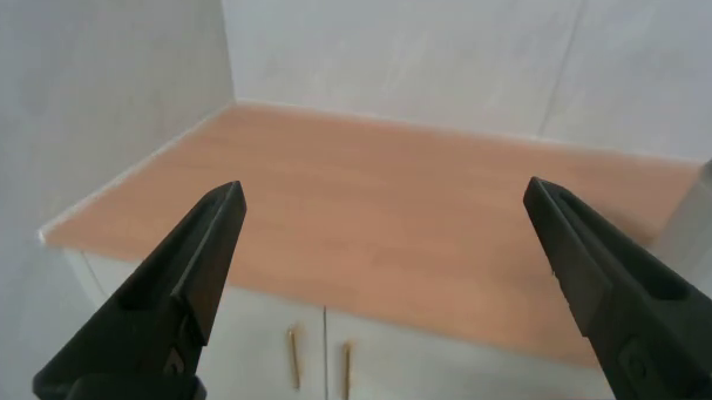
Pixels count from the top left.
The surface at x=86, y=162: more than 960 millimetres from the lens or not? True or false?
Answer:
false
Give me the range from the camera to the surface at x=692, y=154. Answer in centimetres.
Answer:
80.5 centimetres.
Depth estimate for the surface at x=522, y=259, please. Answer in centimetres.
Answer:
Looks like 52.9 centimetres.
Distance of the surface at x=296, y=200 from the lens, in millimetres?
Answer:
It's about 631 millimetres away.
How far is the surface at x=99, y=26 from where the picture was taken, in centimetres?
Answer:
Depth: 60.6 centimetres.
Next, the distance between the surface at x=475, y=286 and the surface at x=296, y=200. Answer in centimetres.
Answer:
My estimate is 31.2 centimetres.
